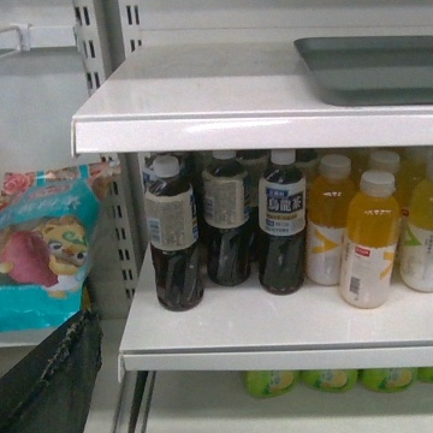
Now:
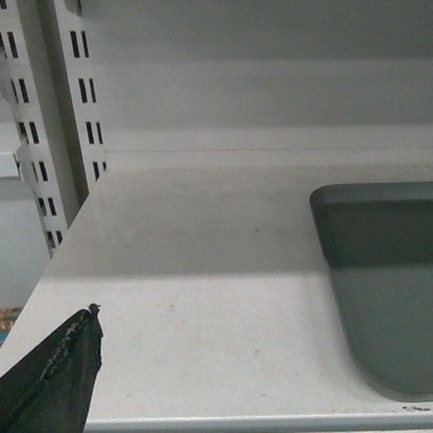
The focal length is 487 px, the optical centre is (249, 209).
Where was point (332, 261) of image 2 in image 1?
[308, 68]
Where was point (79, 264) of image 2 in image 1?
[131, 77]
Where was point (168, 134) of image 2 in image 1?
[189, 15]
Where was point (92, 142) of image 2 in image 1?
[130, 23]
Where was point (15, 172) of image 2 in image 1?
[73, 42]
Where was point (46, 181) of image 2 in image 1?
[93, 57]
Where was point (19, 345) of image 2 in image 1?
[100, 99]
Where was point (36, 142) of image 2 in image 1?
[88, 24]
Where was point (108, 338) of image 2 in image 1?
[158, 97]
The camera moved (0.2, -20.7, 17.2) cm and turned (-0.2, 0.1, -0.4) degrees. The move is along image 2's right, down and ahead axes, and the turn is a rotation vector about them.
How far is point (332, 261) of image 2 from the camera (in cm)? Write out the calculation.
Same point in image 1: (308, 68)
Lens distortion: small
Without the rotation = (308, 68) rotated by (0.2, -0.1, 0.4) degrees = (308, 67)
Disparity in y = 67 − 261 = -194 px
Pixels from centre = 67 − 209 = -142 px
Depth = (focal length × move down − pixels from centre × move ahead) / disparity = (487 × (-20.7) − (-142) × 17.2) / (-194) = (-10080.9 − (-2442.4)) / (-194) = -7638.5 / (-194) = 39.4 cm
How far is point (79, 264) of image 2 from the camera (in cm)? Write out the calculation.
Same point in image 1: (131, 77)
Lens distortion: small
Without the rotation = (131, 77) rotated by (0.2, -0.1, 0.4) degrees = (131, 74)
Disparity in y = 74 − 264 = -190 px
Pixels from centre = 74 − 209 = -135 px
Depth = (focal length × move down − pixels from centre × move ahead) / disparity = (487 × (-20.7) − (-135) × 17.2) / (-190) = (-10080.9 − (-2322)) / (-190) = -7758.9 / (-190) = 40.8 cm
